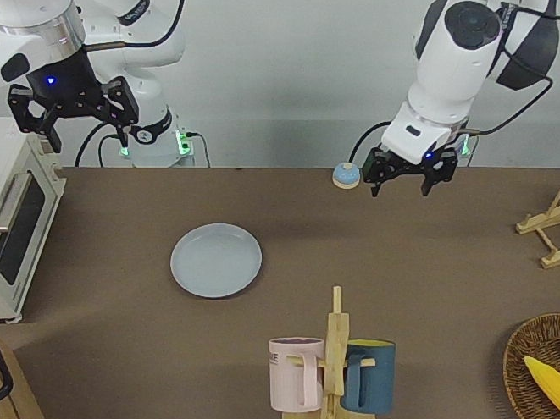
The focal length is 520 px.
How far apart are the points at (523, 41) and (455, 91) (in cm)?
11.9
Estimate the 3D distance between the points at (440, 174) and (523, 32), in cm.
26.1
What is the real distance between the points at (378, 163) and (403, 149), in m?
0.106
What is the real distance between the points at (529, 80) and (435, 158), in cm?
16.4
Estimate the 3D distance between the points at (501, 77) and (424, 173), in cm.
19.0
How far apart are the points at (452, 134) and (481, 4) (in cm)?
17.3
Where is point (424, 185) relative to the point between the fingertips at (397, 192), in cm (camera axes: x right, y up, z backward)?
4.6, 1.1, 0.9
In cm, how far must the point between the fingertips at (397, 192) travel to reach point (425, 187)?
4.9
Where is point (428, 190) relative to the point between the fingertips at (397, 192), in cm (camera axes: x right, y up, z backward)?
5.1, 0.1, 1.5
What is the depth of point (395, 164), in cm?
83.5
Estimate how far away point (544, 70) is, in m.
0.700
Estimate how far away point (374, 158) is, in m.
0.823
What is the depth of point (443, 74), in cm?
64.9
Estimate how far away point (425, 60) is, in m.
0.662
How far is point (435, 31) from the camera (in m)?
0.637
